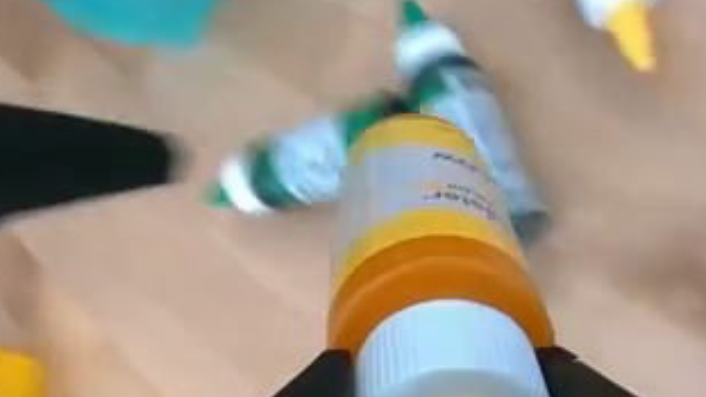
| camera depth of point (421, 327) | 3.7 inches. |
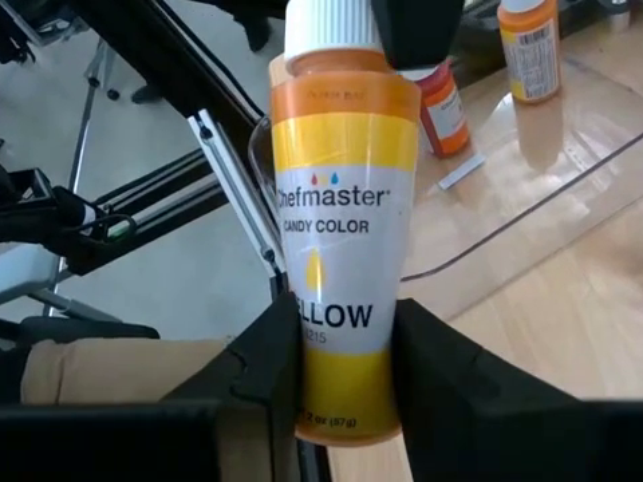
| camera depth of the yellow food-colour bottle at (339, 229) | 3.4 inches. |
